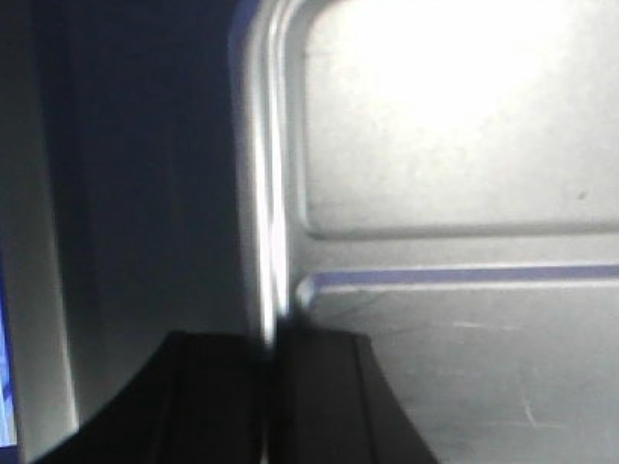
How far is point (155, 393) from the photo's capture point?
0.307 feet

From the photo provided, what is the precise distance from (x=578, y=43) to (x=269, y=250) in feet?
0.18

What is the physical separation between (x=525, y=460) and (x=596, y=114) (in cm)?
6.1

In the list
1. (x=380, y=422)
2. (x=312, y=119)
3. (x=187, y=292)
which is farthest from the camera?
(x=187, y=292)

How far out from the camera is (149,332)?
17.3cm

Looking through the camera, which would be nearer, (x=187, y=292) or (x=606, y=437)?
(x=606, y=437)

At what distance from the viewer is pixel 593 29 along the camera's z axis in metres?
0.11

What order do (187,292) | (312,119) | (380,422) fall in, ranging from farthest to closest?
(187,292) → (312,119) → (380,422)

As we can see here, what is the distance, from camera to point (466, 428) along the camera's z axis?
133 mm

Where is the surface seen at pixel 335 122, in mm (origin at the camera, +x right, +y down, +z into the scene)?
(4, -17, 114)

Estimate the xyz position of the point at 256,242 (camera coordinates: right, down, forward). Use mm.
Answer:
(-8, 2, 111)

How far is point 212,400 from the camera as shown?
0.311 ft

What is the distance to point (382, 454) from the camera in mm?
85

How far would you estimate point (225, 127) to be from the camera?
159mm

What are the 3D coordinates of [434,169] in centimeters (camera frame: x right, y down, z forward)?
(1.9, -1.0, 11.8)

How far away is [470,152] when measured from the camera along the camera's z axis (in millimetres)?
117

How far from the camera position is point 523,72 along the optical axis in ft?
0.38

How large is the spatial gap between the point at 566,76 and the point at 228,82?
6.8 centimetres

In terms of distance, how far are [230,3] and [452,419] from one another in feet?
0.29

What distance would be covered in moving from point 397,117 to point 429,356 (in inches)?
1.60

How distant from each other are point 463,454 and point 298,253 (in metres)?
0.05

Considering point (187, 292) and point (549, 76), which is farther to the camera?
point (187, 292)
